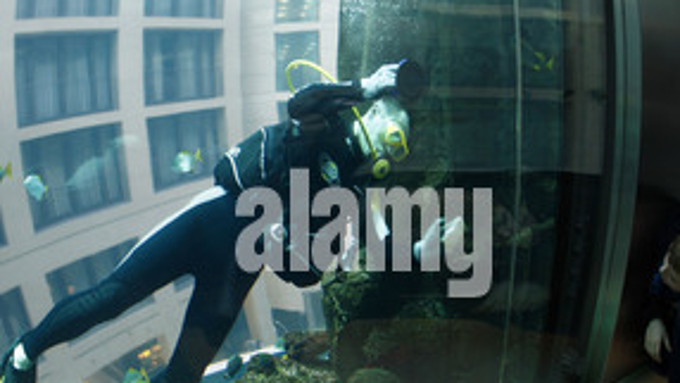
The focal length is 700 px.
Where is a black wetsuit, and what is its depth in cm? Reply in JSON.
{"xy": [205, 258], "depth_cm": 209.9}
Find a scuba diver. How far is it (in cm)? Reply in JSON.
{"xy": [210, 291], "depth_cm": 211.6}
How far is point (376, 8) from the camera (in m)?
2.290
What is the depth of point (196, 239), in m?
2.076
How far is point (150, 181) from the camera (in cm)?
199.1
